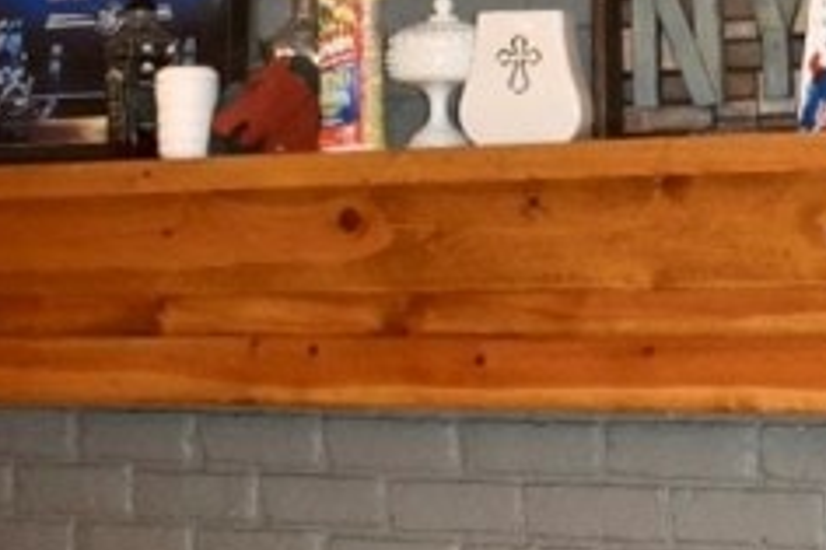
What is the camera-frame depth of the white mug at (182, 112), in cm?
335.9
